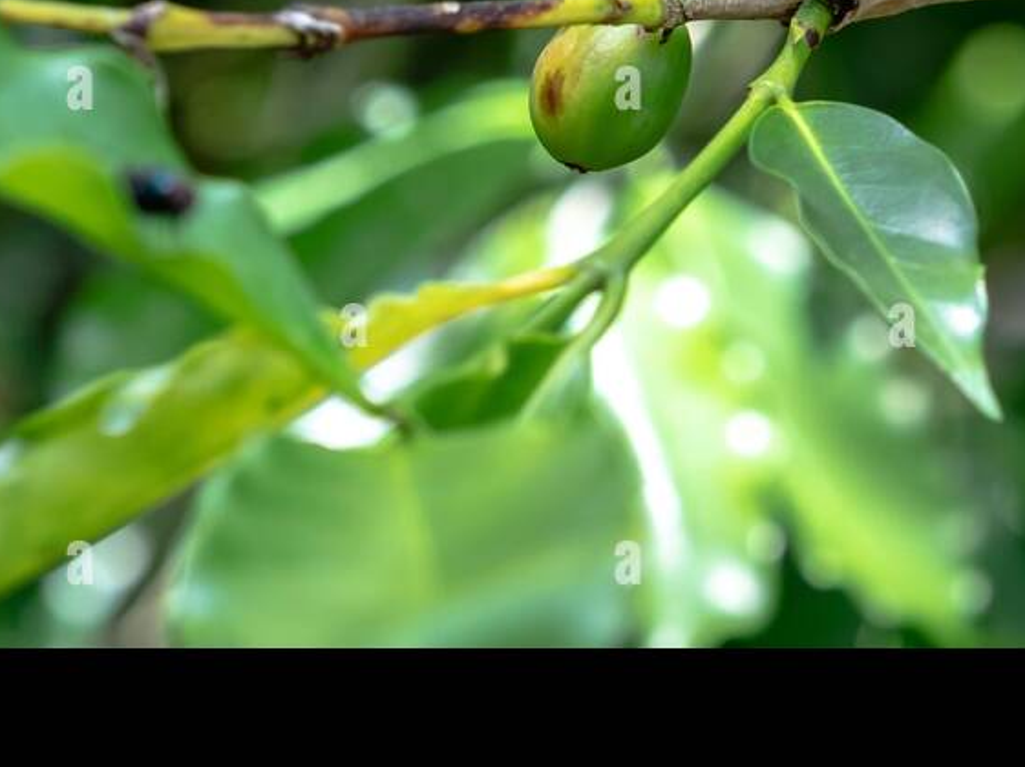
In this picture, how far from the camera is the green coffee cherry at column 609, row 92? Answer in millimetres. Answer in a sentence.
=> The green coffee cherry at column 609, row 92 appears at a camera distance of 271 millimeters.
Would you mind estimating how wide the green coffee cherry at column 609, row 92 is? Answer in millimetres. Answer in a sentence.
=> The true width of the green coffee cherry at column 609, row 92 is 12 millimeters.
how far is it the green coffee cherry at column 609, row 92 to the green leaf at column 419, row 543
Answer in millimetres. Answer in a sentence.
=> Going straight from the green coffee cherry at column 609, row 92 to the green leaf at column 419, row 543 covers 52 millimeters.
